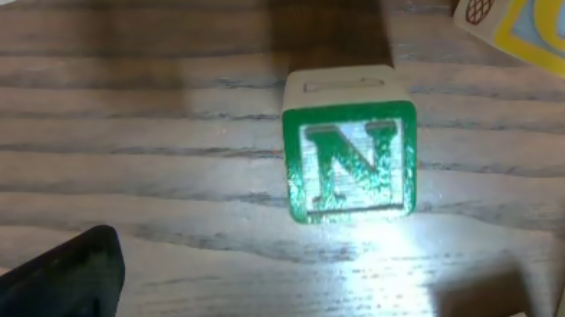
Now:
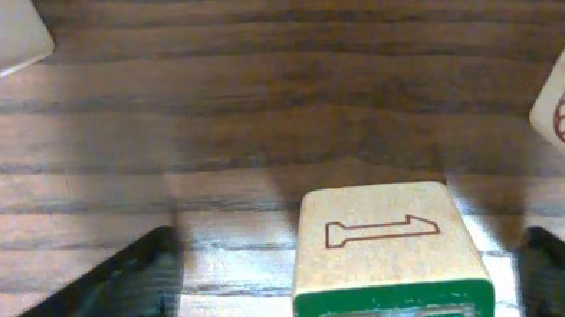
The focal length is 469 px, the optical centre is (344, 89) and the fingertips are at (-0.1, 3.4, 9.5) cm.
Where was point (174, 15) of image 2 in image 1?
out of view
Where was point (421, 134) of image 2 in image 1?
[375, 29]
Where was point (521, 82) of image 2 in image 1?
out of view
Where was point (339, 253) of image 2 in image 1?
[313, 93]
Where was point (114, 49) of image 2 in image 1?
out of view
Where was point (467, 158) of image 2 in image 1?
[409, 49]
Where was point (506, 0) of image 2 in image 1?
out of view
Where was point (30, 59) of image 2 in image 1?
out of view
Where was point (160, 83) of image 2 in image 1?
out of view
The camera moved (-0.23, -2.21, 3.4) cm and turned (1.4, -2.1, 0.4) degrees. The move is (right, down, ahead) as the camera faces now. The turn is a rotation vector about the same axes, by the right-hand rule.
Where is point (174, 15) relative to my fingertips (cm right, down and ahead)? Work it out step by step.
Same point in image 1: out of view, so can't triangulate
Depth ≈ 8.5 cm
Right of the camera = (x - centre x) * depth / focal length = (174 - 344) * 8.5 / 469 = -3.1 cm
Down from the camera = (y - centre y) * depth / focal length = (15 - 89) * 8.5 / 469 = -1.3 cm
Offset = (right, down, depth) - fingertips = (-3.1, -1.3, 8.5) - (-0.1, 3.4, 9.5) = (-3.0, -4.7, -1.0) cm
Would the fingertips close on that exact spot? no
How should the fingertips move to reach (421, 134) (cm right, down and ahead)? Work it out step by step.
Same point in image 1: (375, 29)
Lens distortion: small
With the camera's turn undone = (375, 29) rotated by (-1.4, 2.1, -0.4) degrees = (392, 40)
Shift in y = 40 - 134 = -94 px
Pixels from centre = 40 - 89 = -49 px
Depth = (focal length * move down - pixels from centre * move ahead) / shift = (469 * (-2.21) - (-49) * 3.4) / (-94) = (-1036.49 - (-166.6)) / (-94) = -869.89 / (-94) = 9.3 cm
Right of the camera = (x - centre x) * depth / focal length = (421 - 344) * 9.3 / 469 = 1.5 cm
Down from the camera = (y - centre y) * depth / focal length = (134 - 89) * 9.3 / 469 = 0.9 cm
Offset = (right, down, depth) - fingertips = (1.5, 0.9, 9.3) - (-0.1, 3.4, 9.5) = (1.6, -2.5, -0.2) cm
Would the fingertips close on that exact spot? no
